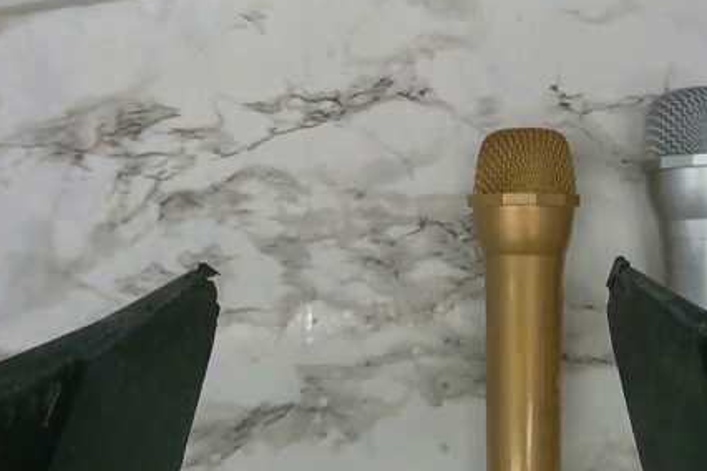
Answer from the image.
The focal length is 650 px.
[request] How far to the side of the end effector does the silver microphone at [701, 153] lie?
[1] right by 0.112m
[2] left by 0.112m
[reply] [1]
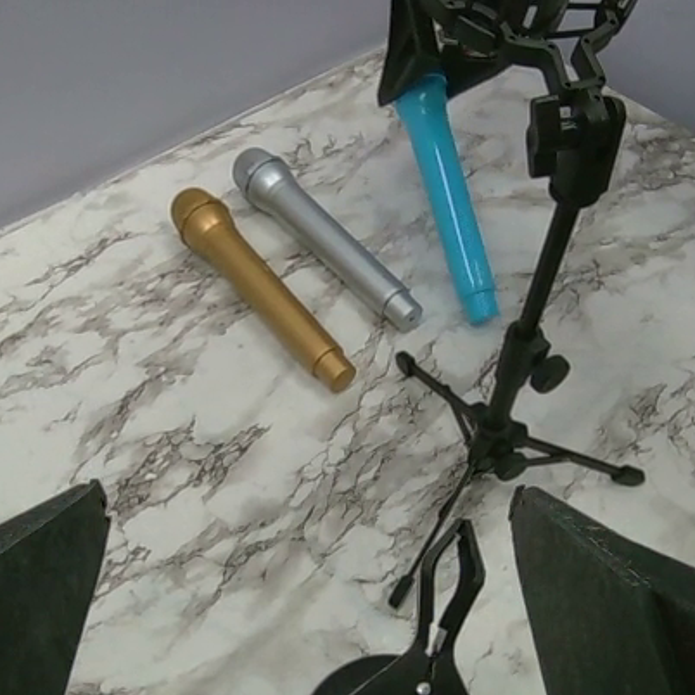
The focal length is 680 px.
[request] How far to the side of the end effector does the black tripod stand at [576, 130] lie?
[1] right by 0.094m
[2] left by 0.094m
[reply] [1]
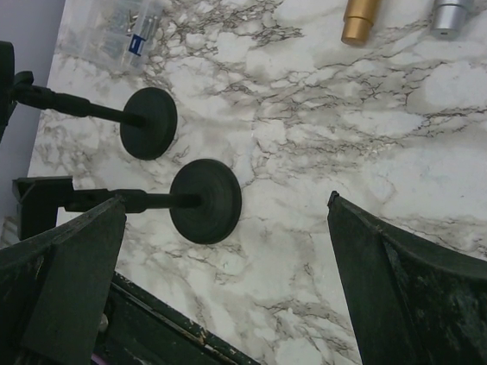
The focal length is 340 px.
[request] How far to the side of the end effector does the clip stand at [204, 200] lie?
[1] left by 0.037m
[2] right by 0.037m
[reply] [1]
